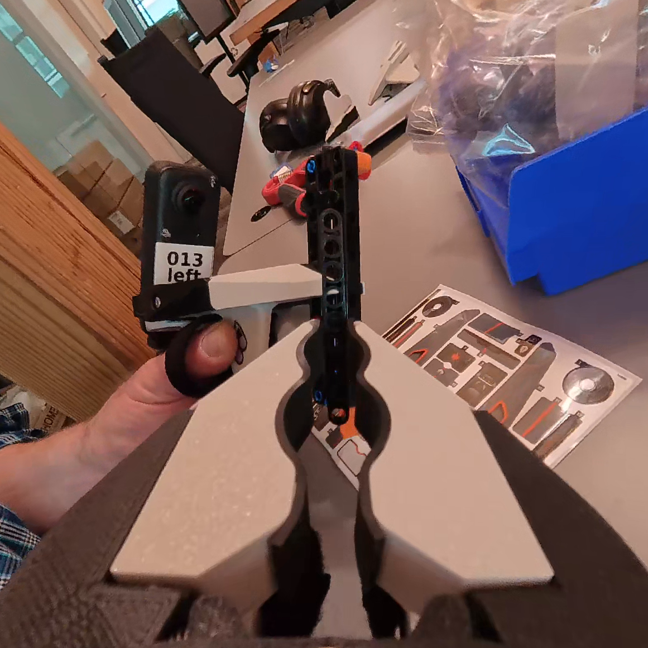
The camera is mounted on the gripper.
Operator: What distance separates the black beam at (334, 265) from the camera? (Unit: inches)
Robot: Around 5.9in
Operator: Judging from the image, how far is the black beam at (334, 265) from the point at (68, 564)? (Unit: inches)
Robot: Around 4.3in
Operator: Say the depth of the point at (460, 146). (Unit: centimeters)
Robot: Around 24.9cm
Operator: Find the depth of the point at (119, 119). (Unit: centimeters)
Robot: Around 402.6cm
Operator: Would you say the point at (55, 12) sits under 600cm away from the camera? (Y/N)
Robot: Y
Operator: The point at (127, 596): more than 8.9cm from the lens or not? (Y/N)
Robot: N
